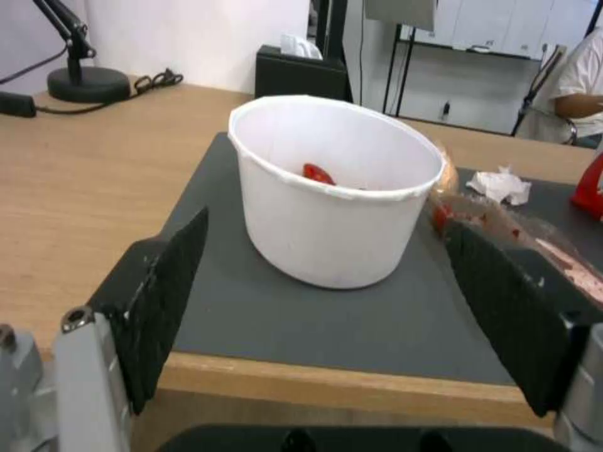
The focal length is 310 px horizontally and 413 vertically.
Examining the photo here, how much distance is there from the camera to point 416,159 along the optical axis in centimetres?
36.1

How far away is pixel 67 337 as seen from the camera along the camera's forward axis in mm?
69

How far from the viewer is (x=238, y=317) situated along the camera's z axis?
0.865ft

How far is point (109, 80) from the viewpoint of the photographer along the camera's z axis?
2.037 ft

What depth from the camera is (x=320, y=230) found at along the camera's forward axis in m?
0.26

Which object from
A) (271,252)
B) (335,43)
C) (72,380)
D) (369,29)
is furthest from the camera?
(369,29)

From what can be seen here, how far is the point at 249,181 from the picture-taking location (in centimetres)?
28.5

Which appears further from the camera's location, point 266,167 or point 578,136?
point 578,136

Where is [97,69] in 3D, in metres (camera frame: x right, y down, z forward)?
(-0.443, -0.254, 0.660)

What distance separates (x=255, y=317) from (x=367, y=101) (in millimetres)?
3057

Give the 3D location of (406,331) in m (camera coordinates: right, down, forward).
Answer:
(0.096, 0.072, 0.276)

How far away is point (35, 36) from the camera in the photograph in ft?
2.37

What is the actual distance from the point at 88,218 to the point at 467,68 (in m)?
3.40

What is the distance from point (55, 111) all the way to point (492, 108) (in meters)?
3.59

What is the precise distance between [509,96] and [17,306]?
12.459 ft

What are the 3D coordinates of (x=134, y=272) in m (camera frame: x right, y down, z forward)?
(-0.047, 0.010, 0.086)

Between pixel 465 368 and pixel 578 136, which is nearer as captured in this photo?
pixel 465 368

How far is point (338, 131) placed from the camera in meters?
0.42

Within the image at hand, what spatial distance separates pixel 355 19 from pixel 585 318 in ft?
10.13

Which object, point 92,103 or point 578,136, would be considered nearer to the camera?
point 92,103

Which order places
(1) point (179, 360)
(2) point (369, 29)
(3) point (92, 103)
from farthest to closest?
(2) point (369, 29) → (3) point (92, 103) → (1) point (179, 360)

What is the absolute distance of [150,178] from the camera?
41.6 centimetres

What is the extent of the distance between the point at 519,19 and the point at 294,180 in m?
3.41
